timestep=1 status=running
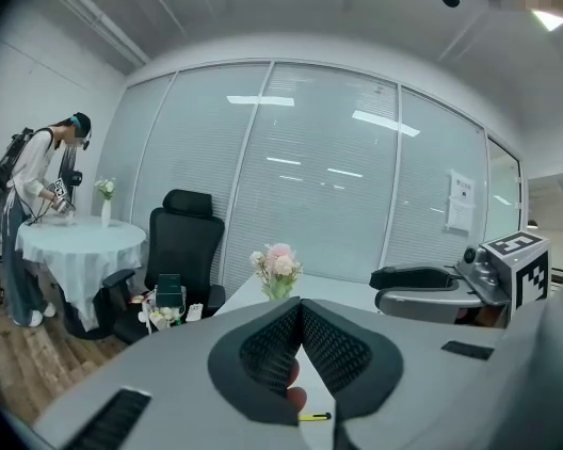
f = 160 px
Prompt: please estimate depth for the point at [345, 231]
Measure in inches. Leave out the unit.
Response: 39.9

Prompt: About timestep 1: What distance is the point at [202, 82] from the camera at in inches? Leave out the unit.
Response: 45.1

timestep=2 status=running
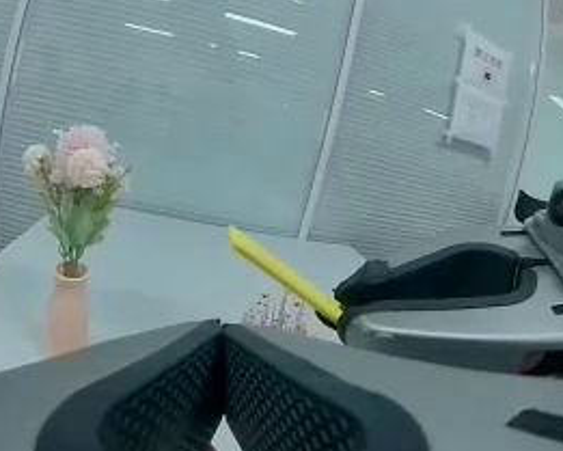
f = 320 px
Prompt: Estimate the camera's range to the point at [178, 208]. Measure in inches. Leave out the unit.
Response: 41.3

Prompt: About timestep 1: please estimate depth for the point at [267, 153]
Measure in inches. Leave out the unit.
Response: 42.2

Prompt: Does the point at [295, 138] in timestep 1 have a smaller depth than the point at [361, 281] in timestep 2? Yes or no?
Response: No

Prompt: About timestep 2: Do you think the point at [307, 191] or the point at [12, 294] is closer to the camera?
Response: point at [12, 294]

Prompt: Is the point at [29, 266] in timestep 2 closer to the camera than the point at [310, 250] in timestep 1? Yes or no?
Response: Yes

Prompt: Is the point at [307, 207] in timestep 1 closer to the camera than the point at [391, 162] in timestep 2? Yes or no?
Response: Yes

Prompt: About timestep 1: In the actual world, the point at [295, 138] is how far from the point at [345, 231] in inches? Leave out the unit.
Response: 29.1

